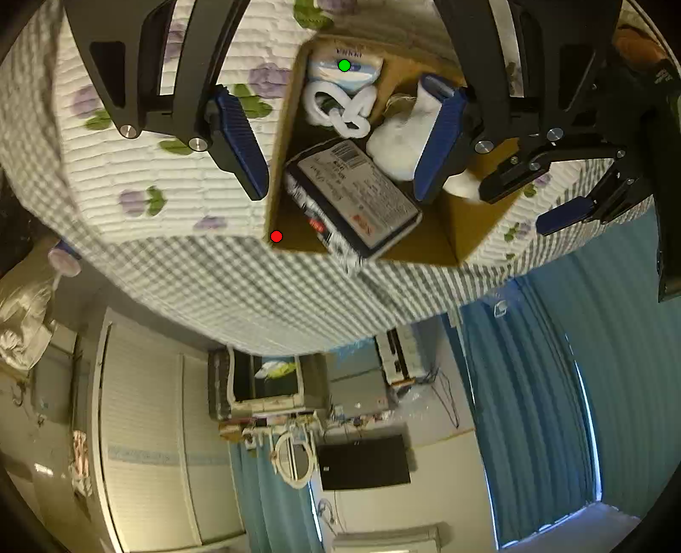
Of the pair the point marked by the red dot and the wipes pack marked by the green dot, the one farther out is the point marked by the red dot.
